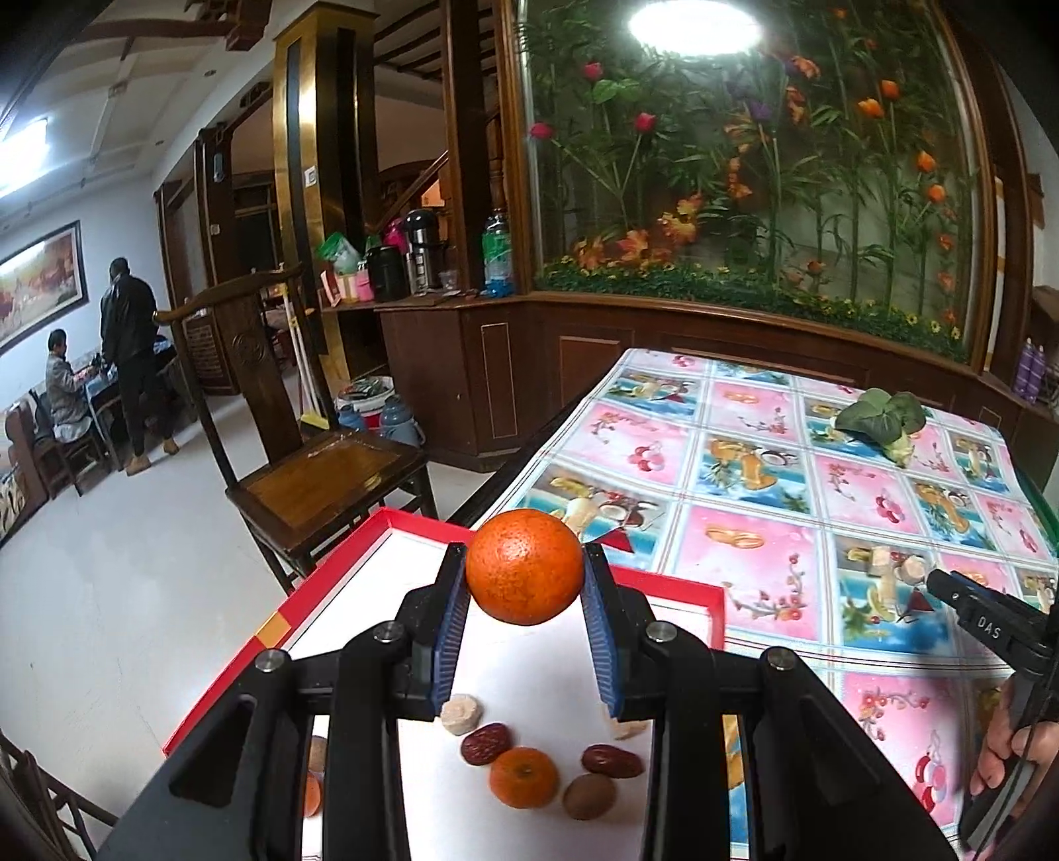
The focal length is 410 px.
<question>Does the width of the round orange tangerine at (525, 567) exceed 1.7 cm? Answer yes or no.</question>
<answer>Yes</answer>
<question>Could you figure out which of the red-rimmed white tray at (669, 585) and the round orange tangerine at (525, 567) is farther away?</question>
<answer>The red-rimmed white tray</answer>
